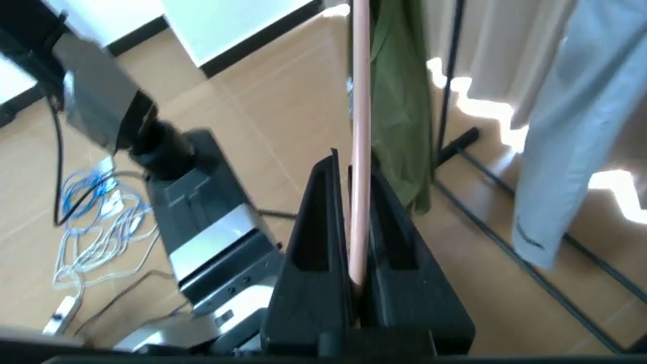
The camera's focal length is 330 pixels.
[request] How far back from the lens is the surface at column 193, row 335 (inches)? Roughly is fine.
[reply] 16 inches
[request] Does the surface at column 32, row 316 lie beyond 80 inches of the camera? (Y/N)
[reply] N
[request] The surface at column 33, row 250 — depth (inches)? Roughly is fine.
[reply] 59 inches
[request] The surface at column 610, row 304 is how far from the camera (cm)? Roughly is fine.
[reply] 86 centimetres
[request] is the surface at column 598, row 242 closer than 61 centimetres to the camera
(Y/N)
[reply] N
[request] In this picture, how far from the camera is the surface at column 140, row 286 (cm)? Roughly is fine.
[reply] 125 centimetres
